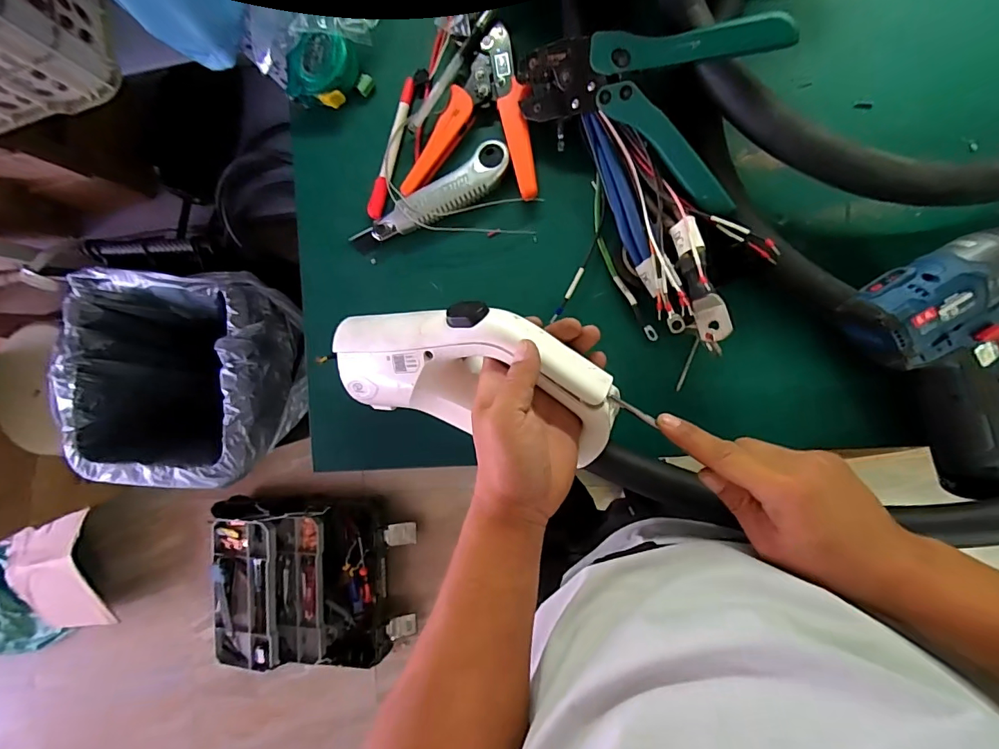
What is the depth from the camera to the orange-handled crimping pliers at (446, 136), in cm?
44.7
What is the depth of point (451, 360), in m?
0.332
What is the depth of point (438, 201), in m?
0.443
